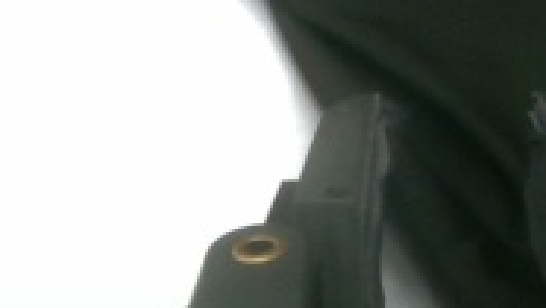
Which of these is closer to the viewer: the spot at (327, 54) or the spot at (477, 280)?
A: the spot at (477, 280) B: the spot at (327, 54)

A

How far does the camera sit from the spot at (19, 180)?
A: 0.061m B: 0.129m

B

The spot at (19, 180) is how far from the spot at (71, 212)?

0.012m

In this picture, how far from the camera is the spot at (80, 303)?
A: 0.120m B: 0.036m C: 0.066m

A

Is the distance from the camera to the spot at (450, 274) greater than the distance to the spot at (230, 27)?
A: No B: Yes

A

